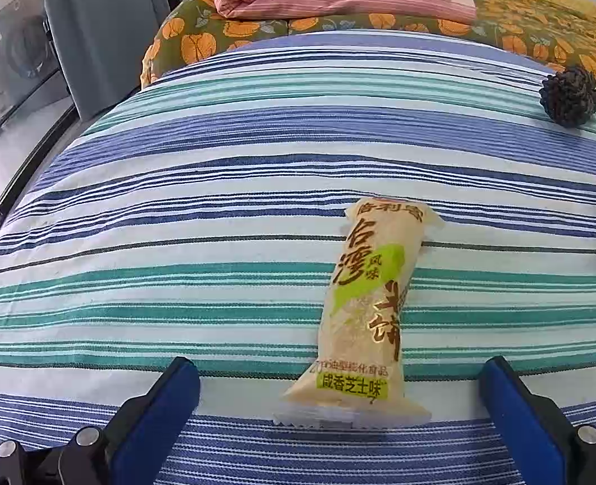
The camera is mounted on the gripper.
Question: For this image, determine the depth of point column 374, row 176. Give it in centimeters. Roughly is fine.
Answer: 17 cm

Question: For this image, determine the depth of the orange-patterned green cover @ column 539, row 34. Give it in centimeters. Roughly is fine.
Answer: 35 cm

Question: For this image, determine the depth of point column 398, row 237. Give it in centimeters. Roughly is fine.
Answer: 11 cm

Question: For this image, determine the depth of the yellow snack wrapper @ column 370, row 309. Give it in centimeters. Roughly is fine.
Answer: 10 cm

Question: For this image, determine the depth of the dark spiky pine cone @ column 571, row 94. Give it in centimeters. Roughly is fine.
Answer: 18 cm

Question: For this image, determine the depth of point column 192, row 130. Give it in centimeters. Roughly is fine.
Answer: 22 cm

